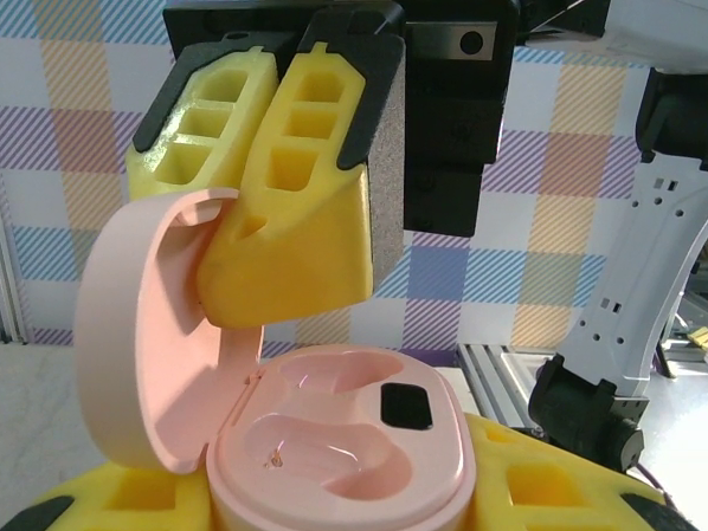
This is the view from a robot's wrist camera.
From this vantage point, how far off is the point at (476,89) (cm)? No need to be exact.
13 centimeters
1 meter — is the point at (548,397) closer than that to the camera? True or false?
True
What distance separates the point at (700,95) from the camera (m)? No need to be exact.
0.36 meters
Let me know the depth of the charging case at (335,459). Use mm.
74 millimeters
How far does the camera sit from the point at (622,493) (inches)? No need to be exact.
3 inches
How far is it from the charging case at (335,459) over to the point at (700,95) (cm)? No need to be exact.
42 centimeters
